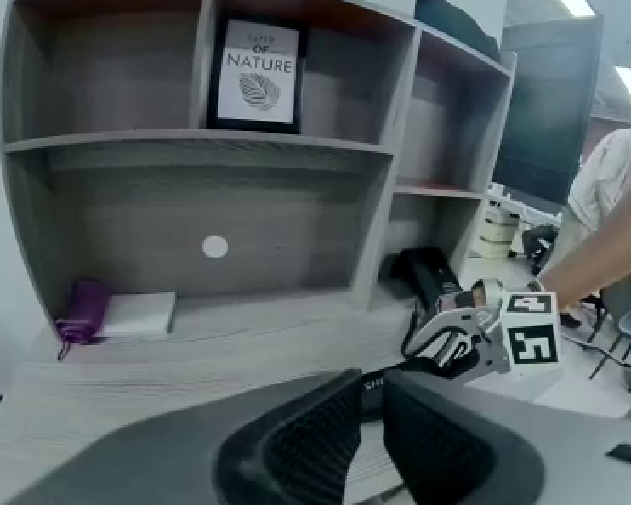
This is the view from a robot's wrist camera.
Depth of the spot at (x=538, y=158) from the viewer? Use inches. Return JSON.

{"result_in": 26.6}

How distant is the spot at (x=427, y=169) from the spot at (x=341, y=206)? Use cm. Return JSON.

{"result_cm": 23.9}

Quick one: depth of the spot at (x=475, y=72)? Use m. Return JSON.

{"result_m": 0.413}

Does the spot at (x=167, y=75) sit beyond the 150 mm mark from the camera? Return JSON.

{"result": true}

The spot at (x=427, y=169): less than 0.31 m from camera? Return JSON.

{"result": false}

